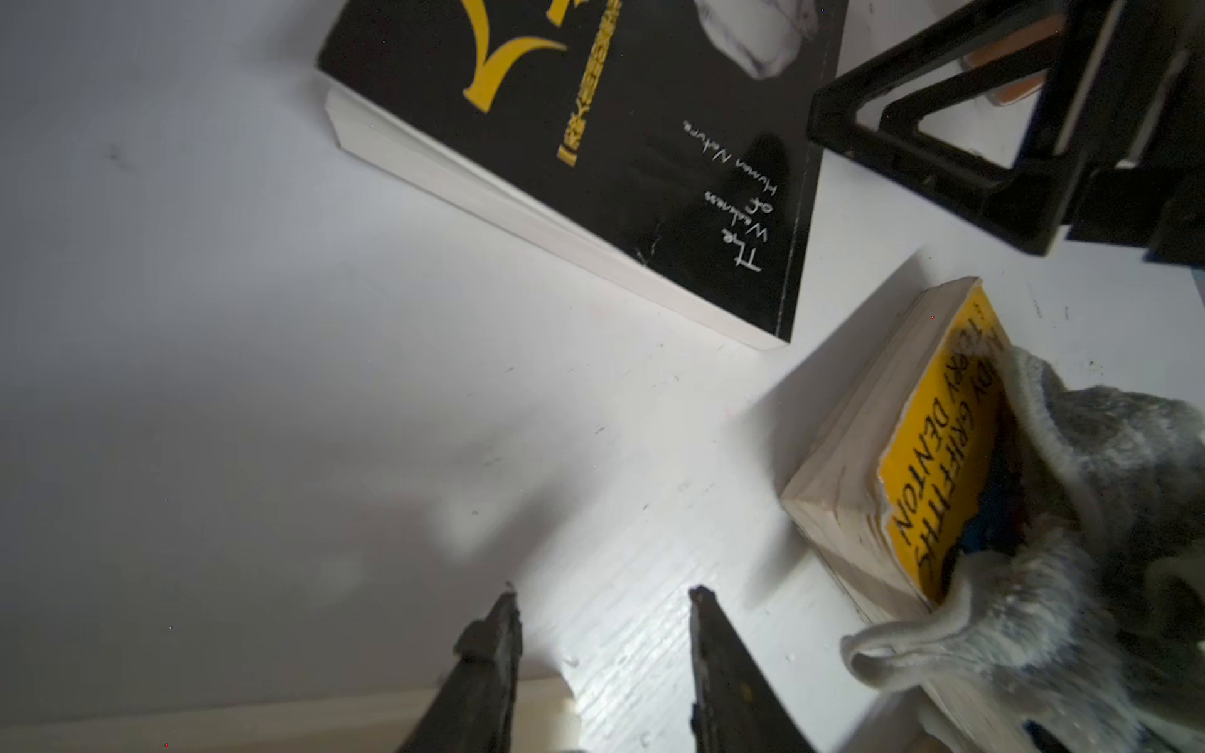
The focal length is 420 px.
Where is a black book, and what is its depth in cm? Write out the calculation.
Position in the image: (609, 123)
Edges: (328, 95), (816, 176)
Size in pixels = sqrt((816 - 328)**2 + (176 - 95)**2) = 495 px
True size ~ 15.7 cm
Depth = focal length * true size / size in pixels = 420 * 15.7 / 495 = 13.3 cm
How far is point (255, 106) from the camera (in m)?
0.11
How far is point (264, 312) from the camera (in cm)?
10.1
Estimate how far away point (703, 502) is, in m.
0.14
